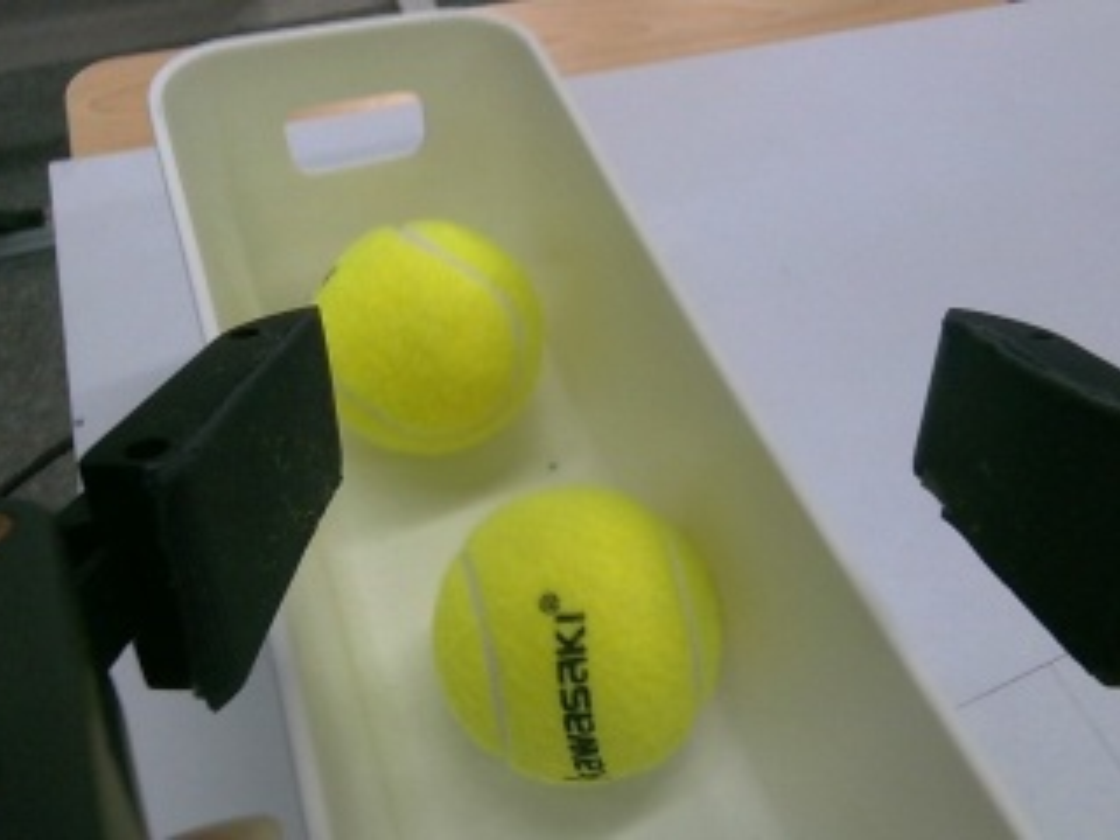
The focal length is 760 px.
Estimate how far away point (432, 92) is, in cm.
22.3
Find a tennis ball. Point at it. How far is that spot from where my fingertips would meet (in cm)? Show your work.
Where the fingertips would meet: at (614, 387), depth ≈ 10.8 cm
Tennis ball: at (579, 610), depth ≈ 16.0 cm
Ahead = object depth - fingertip depth = 16.0 - 10.8 = 5.2 cm
Right of the fingertips ≈ -0.5 cm
Down from the fingertips ≈ 4.5 cm
Straight-line distance = √(ahead² + right² + down²) = √(5.2² + (-0.5)² + 4.5²) = 6.9 cm
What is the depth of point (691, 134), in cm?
34.2
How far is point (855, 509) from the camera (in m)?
0.243
